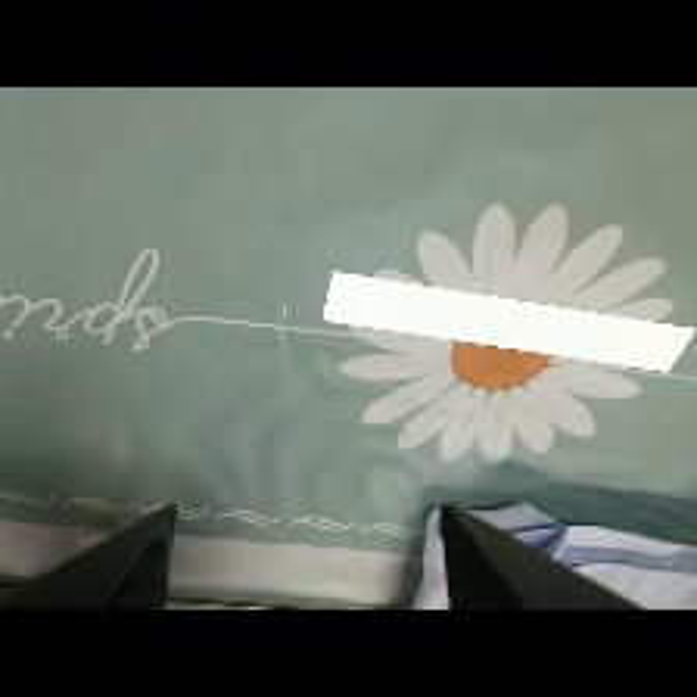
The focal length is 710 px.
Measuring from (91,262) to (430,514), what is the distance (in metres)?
0.190

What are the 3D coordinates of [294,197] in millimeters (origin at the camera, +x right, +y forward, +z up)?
(-3, 228, 61)

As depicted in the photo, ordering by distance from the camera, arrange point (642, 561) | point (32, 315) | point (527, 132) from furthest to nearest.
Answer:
point (642, 561) → point (32, 315) → point (527, 132)

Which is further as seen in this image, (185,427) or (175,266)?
(185,427)

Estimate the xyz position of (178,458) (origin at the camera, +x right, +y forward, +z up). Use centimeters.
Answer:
(-5.5, 31.5, -3.1)

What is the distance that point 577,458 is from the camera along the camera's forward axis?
30.9cm

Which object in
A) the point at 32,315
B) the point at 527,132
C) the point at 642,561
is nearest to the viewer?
the point at 527,132

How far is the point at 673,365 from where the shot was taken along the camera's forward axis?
0.274 m

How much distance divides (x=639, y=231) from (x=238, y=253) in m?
0.133

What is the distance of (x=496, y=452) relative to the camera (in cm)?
30.7

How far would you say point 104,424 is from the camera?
0.989 ft

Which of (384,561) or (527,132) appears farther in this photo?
(384,561)

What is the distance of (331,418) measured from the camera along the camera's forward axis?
295mm

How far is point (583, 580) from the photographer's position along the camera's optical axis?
14.5 cm

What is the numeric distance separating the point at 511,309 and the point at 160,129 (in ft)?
0.439

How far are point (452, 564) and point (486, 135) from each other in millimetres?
126

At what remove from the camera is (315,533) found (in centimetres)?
34.6

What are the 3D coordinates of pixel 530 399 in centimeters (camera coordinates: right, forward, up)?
(9.1, 28.5, -0.4)

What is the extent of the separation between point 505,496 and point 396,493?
0.049 metres

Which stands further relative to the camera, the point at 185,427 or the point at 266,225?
the point at 185,427

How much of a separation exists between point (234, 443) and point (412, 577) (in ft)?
0.412

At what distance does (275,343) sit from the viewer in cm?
27.0

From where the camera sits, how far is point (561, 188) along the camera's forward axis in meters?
0.224
